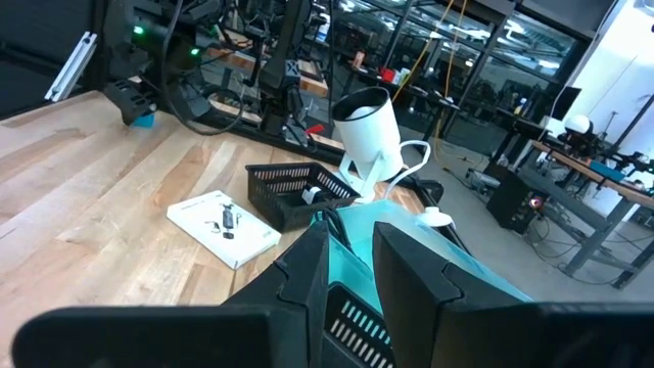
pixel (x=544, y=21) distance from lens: 3.9 m
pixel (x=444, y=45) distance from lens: 4.0 m
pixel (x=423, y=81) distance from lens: 4.1 m
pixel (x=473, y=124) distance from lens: 4.3 m
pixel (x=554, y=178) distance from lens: 3.6 m
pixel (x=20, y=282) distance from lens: 0.3 m
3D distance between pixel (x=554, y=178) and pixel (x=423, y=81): 1.8 m
